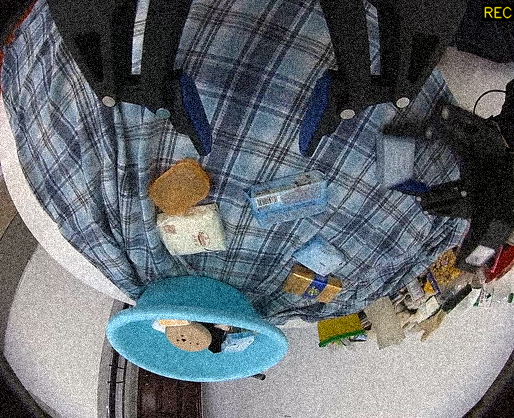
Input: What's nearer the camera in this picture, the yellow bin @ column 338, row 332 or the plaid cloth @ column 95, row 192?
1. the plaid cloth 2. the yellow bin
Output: 1
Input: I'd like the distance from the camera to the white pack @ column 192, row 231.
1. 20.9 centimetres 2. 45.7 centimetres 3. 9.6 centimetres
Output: 1
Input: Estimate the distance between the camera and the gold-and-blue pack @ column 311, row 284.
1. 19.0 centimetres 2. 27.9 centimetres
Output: 2
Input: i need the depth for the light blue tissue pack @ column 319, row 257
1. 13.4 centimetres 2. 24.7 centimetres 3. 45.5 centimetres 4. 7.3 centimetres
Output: 2
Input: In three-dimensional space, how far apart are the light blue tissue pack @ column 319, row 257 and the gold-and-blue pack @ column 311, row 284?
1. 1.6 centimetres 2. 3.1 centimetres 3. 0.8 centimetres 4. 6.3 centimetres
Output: 4
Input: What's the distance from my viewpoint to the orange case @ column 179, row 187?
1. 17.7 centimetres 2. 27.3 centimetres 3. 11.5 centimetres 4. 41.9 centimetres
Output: 1
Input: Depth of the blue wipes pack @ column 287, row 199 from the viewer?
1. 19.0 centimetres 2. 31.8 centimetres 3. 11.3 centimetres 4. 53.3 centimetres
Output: 1
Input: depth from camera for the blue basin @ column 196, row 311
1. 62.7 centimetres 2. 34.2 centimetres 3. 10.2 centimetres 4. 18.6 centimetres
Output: 4
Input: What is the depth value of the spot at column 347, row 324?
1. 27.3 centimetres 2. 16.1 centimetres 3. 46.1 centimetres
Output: 3
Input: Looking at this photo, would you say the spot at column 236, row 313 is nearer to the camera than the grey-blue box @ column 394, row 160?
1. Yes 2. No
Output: 2
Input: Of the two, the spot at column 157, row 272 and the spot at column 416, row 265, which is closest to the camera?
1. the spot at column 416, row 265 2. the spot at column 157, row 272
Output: 2
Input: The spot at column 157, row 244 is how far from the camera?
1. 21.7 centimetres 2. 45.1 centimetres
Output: 1
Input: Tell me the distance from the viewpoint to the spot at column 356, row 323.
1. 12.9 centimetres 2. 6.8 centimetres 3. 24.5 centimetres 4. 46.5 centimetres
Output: 4
